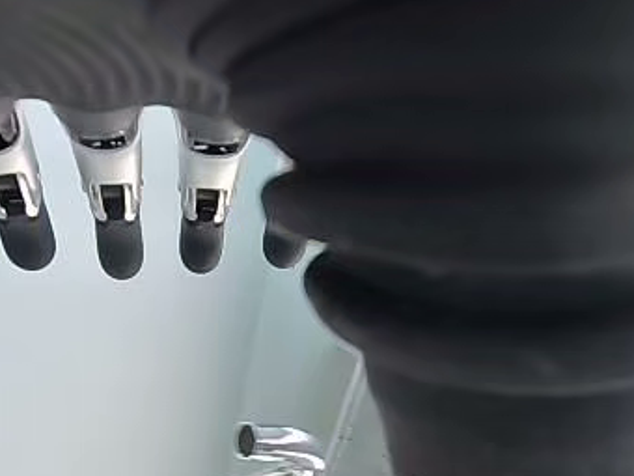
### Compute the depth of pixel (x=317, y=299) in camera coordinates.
About 7.3 cm

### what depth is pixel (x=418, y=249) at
About 6.1 cm

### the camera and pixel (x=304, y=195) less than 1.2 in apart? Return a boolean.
False

